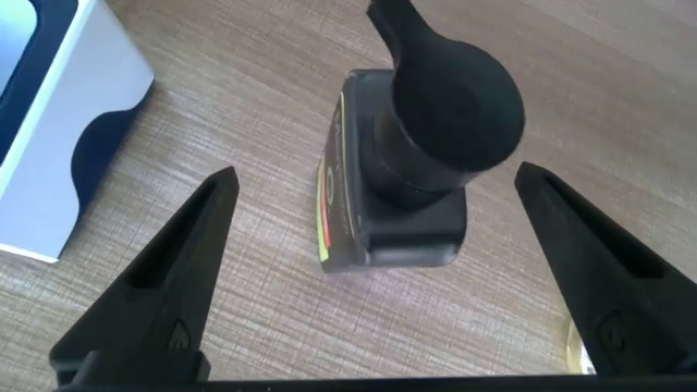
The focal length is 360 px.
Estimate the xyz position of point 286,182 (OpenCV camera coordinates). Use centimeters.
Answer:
(-3.5, -0.7, 20.0)

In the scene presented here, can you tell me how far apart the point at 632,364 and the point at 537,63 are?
0.729 ft

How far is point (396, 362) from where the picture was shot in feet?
0.626

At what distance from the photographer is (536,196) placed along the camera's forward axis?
0.109m

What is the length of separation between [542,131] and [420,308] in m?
0.146

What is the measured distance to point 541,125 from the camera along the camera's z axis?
240 mm

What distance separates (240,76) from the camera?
20.7 cm

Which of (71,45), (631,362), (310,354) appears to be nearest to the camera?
(631,362)

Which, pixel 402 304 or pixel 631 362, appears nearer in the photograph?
pixel 631 362

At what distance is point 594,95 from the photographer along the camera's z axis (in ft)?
0.816

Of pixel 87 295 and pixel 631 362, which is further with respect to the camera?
pixel 87 295

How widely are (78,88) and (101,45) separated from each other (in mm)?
20

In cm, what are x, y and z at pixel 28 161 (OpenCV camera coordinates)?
(-11.7, -1.2, 12.8)

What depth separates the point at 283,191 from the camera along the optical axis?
0.650 ft

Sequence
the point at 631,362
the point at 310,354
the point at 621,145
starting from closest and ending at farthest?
the point at 631,362, the point at 310,354, the point at 621,145

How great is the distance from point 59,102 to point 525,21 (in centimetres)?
26.8

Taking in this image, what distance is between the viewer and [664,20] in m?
0.258

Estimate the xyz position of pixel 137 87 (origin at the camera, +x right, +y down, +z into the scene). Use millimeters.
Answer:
(-107, -54, 179)

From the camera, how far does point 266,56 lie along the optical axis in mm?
213

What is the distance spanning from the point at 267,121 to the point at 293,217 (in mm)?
58

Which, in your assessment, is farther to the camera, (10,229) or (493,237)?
(493,237)

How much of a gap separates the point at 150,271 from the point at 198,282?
0.040 feet

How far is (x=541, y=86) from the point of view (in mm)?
241
